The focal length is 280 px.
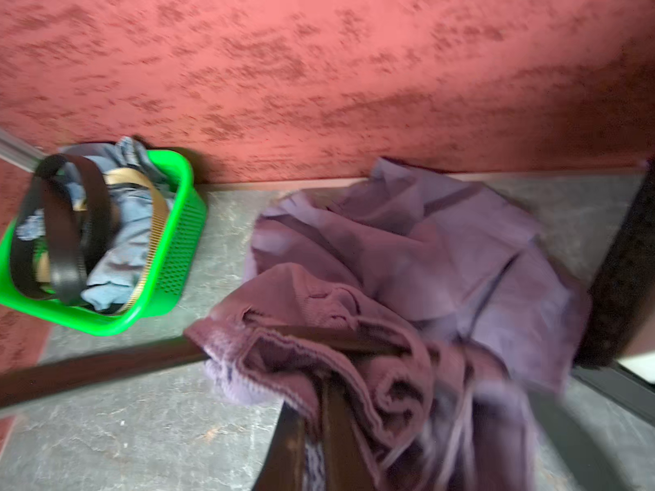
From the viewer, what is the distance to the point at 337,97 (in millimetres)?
302

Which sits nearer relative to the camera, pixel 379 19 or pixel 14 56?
pixel 379 19

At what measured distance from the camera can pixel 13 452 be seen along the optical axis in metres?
0.44

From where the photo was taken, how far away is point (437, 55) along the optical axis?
0.830ft

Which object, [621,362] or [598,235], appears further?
[598,235]

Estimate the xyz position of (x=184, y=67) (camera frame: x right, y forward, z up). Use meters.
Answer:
(-0.151, 0.279, 0.175)

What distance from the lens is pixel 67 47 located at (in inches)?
10.50

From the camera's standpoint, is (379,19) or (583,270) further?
(583,270)

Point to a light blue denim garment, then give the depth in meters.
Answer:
(125, 254), 0.385 meters

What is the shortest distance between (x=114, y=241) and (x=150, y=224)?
0.06 metres

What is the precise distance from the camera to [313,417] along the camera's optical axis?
0.08m

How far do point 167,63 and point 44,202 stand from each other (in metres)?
0.29

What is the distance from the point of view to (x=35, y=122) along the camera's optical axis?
38.9 cm

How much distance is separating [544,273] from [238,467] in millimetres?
419

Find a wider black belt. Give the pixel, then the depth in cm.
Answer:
(64,238), 36.5 cm

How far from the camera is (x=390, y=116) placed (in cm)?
32.1

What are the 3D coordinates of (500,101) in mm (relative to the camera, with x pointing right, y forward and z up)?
(177, 293, 139)

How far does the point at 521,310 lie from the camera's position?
0.952ft

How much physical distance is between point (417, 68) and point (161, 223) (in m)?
0.39
